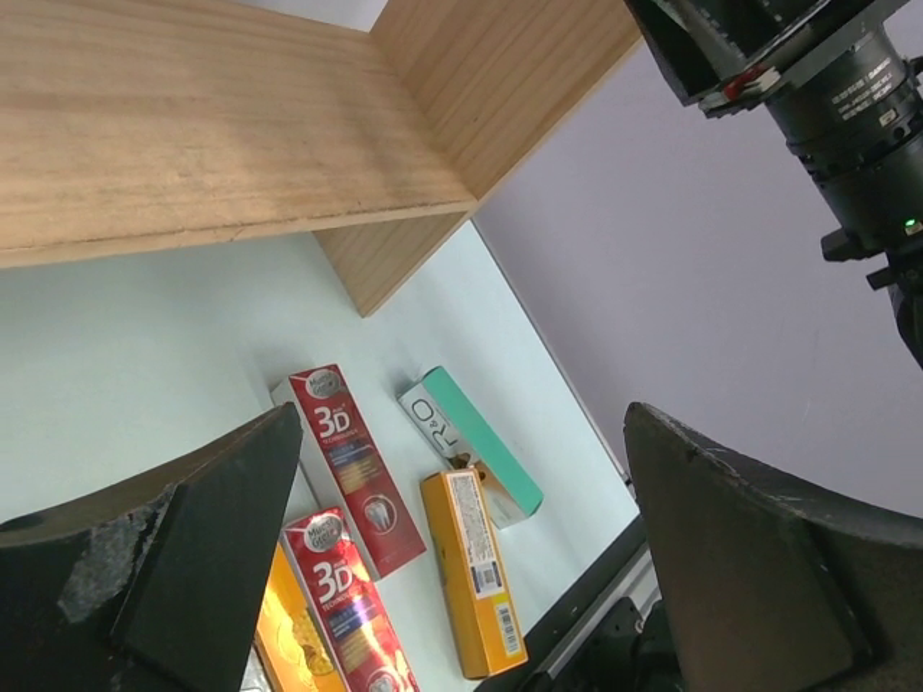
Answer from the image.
The teal carton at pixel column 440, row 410 or the red box at pixel column 348, row 475 — which is the hand nearer to?
=> the red box
